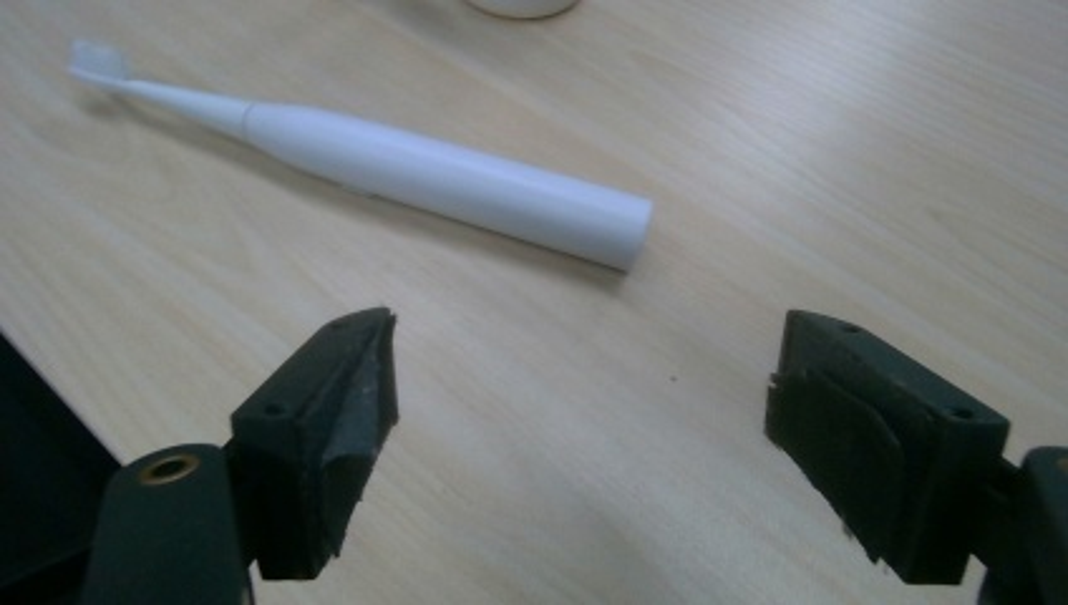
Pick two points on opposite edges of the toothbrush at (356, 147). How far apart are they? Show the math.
True size ≈ 2.3 cm
Endpoints: (345, 184), (364, 122)
Apparent size = √((364 − 345)² + (184 − 122)²) = 65 px
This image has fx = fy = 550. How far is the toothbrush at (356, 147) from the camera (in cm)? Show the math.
Distance = focal length × true size / apparent size = 550 × 2.3 / 65 = 19.5 cm
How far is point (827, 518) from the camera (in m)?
0.157
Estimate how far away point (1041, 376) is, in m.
0.184
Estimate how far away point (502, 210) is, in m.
0.184
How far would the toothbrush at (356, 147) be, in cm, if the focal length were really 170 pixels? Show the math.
Distance = focal length × true size / apparent size = 170 × 2.3 / 65 = 6.0 cm
